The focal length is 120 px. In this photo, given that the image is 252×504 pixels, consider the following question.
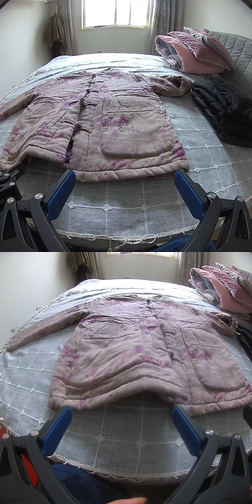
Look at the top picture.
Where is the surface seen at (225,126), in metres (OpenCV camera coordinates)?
(0.334, -0.008, 0.299)

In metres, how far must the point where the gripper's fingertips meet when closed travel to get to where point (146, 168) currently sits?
0.108

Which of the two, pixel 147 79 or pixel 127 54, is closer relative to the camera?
pixel 147 79

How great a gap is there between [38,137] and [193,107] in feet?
1.884

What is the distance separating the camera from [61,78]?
0.584 m

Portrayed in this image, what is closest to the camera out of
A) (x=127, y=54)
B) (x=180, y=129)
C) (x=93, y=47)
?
(x=180, y=129)

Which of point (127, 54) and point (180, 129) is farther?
point (127, 54)

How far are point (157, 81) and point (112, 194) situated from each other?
20.25 inches

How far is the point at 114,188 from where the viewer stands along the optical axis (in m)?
0.205

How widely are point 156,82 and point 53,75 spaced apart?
0.761m

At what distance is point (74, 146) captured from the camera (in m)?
0.242

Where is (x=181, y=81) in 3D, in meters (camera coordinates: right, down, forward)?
(0.278, -0.228, 0.529)

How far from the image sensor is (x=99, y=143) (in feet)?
0.854

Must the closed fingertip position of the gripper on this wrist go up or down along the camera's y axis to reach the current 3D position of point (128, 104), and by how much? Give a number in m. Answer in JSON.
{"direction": "up", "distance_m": 0.119}

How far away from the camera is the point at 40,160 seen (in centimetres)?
22.9

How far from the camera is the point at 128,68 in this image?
815mm

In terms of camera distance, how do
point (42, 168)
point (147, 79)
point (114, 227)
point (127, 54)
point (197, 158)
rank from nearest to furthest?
point (114, 227) → point (42, 168) → point (197, 158) → point (147, 79) → point (127, 54)

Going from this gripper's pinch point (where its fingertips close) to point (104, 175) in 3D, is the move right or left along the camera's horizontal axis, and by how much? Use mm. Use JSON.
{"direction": "left", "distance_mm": 40}

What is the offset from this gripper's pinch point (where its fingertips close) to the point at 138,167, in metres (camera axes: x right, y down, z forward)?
(0.024, 0.033, 0.096)

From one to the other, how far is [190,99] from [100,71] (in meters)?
0.543

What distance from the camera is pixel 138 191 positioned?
201mm

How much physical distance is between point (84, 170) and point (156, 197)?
5.84 inches

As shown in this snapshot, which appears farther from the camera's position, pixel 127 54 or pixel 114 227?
pixel 127 54

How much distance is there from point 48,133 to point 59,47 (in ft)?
8.191

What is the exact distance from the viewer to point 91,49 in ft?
7.073

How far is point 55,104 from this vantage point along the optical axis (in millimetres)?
388

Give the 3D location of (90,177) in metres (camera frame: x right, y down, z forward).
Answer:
(-0.067, 0.097, 0.203)
